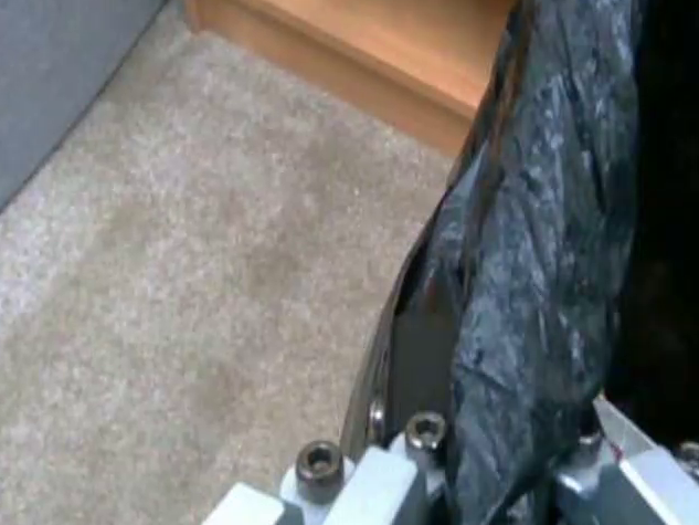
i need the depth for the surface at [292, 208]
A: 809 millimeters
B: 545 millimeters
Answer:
B
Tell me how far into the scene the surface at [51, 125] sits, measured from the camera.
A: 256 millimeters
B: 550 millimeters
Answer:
B
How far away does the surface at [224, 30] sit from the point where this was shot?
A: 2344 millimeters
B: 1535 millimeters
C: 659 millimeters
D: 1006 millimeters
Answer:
C
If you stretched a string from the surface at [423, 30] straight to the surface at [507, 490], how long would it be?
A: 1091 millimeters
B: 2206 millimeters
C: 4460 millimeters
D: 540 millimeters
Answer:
D
